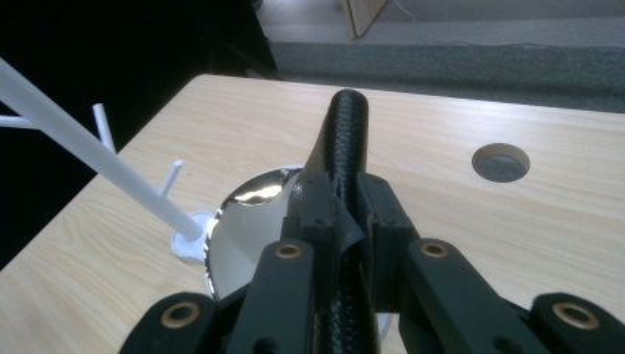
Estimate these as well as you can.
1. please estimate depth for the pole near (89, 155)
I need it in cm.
Approx. 25.0 cm.
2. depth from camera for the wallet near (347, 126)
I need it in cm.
Approx. 15.0 cm.
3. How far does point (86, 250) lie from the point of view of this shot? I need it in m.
Approx. 0.422 m.
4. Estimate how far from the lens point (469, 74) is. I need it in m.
Approx. 1.427 m.
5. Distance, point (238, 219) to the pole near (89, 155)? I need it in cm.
Approx. 13.2 cm.
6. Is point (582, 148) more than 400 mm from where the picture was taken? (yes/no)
No.
